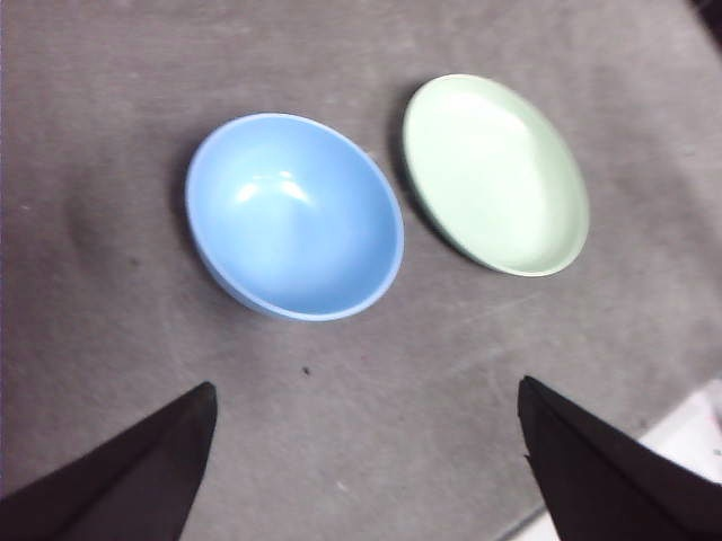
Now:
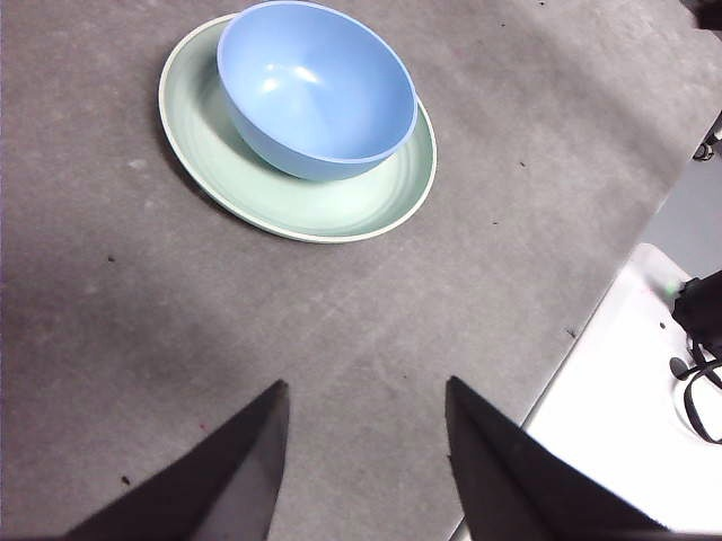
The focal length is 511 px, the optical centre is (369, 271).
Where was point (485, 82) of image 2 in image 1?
[628, 197]
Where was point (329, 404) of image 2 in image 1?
[450, 386]
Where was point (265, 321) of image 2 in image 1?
[423, 304]
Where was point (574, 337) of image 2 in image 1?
[643, 428]
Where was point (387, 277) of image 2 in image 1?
[515, 313]
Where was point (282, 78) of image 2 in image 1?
[484, 133]
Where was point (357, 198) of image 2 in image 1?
[510, 244]
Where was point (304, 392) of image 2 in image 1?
[434, 369]
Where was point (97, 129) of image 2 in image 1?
[353, 119]
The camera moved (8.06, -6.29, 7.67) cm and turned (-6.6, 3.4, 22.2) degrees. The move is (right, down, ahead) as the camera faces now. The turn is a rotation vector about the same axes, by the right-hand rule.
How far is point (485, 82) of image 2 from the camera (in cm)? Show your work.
Same point in image 1: (628, 197)
Lens distortion: small
Without the rotation = (628, 197) rotated by (6.6, -3.4, -22.2) degrees = (541, 51)
Shift in x = 541 - 485 = 56 px
Pixels from centre = 541 - 369 = 172 px
Depth = (focal length * move right - pixels from centre * move ahead) / shift = (511 * 8.06 - 172 * 7.67) / 56 = (4118.66 - 1319.24) / 56 = 2799.42 / 56 = 50.0 cm
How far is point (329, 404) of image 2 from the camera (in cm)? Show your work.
Same point in image 1: (450, 386)
Lens distortion: small
Without the rotation = (450, 386) rotated by (6.6, -3.4, -22.2) degrees = (444, 294)
Shift in x = 444 - 329 = 115 px
Pixels from centre = 444 - 369 = 75 px
Depth = (focal length * move right - pixels from centre * move ahead) / shift = (511 * 8.06 - 75 * 7.67) / 115 = (4118.66 - 575.25) / 115 = 3543.41 / 115 = 30.8 cm
